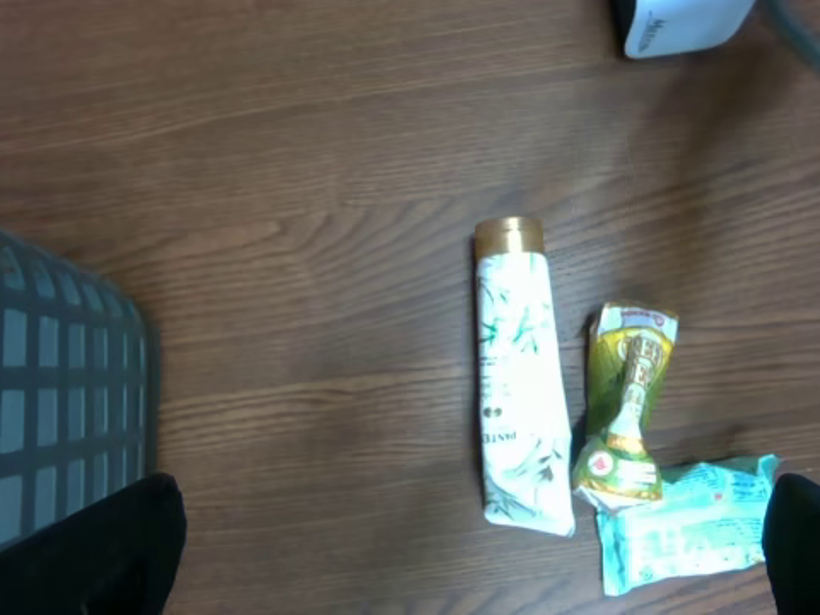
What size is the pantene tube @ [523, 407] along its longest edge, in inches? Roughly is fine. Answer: 8
